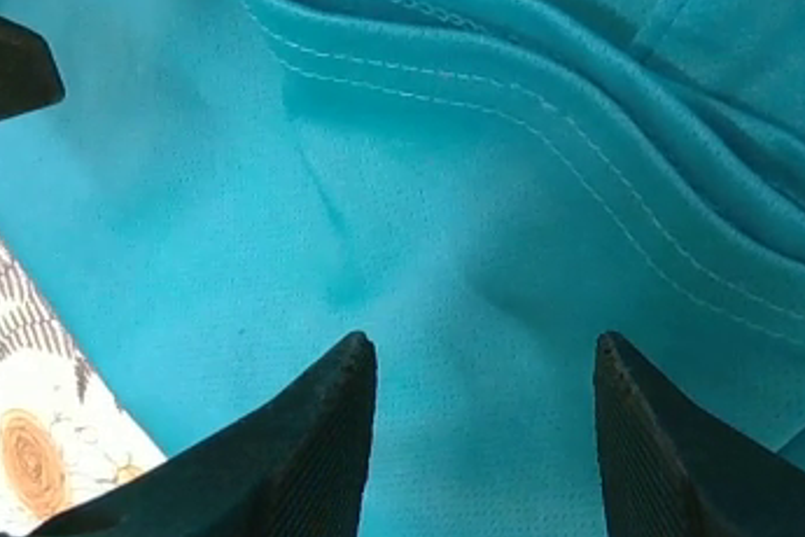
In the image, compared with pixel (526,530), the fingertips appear higher.
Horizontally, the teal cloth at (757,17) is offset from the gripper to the right.
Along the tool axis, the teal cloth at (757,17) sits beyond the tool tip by 3 cm.
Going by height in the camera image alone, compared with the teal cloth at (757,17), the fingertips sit lower.
